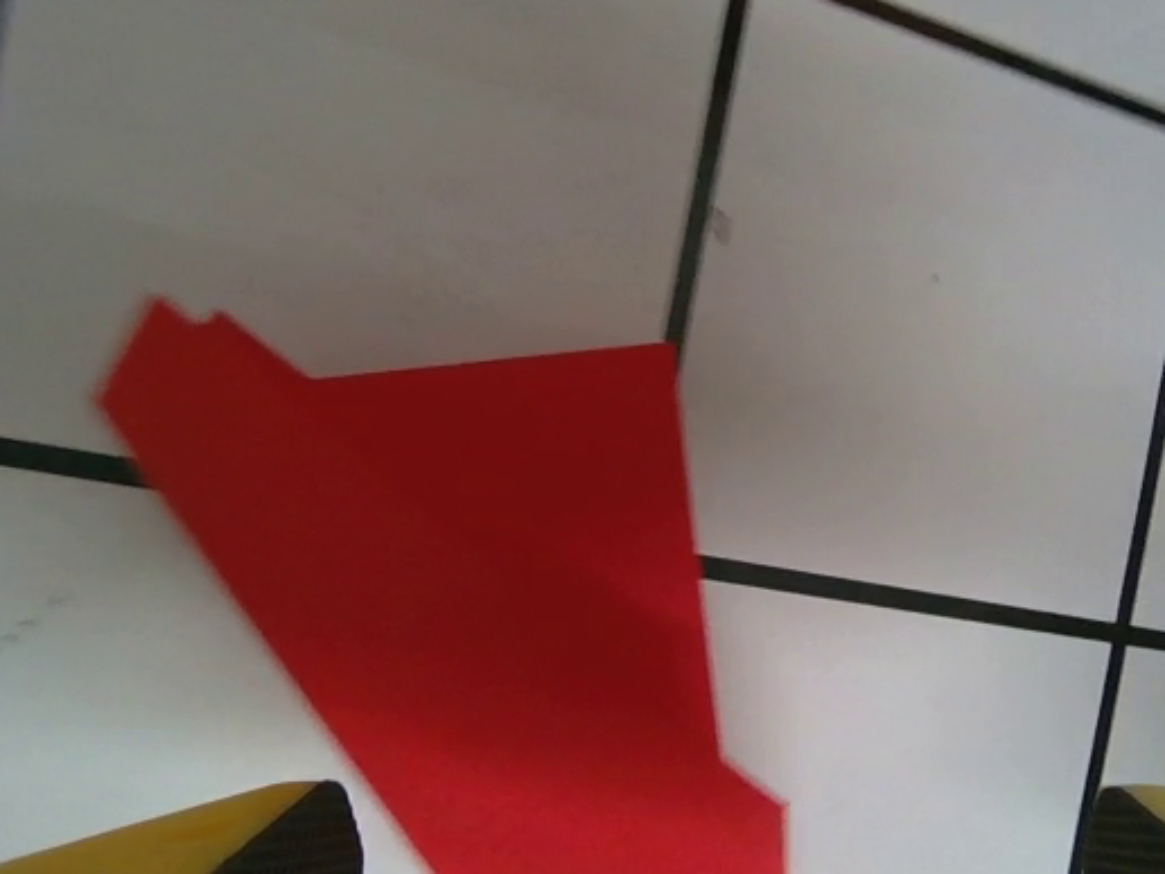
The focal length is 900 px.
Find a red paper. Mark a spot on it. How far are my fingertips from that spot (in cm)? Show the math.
Where the fingertips would meet: pixel (722, 825), depth ≈ 9.4 cm
Red paper: pixel (454, 545), depth ≈ 13.7 cm
Forward = object depth − fingertip depth = 13.7 − 9.4 = 4.3 cm
Right of the fingertips ≈ -4.1 cm
Down from the fingertips ≈ -2.7 cm
Total distance = √(forward² + right² + down²) = √(4.3² + (-4.1)² + (-2.7)²) = 6.5 cm
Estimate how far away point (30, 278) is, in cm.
12.0
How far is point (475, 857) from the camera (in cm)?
13.9
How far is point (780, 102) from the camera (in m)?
0.15
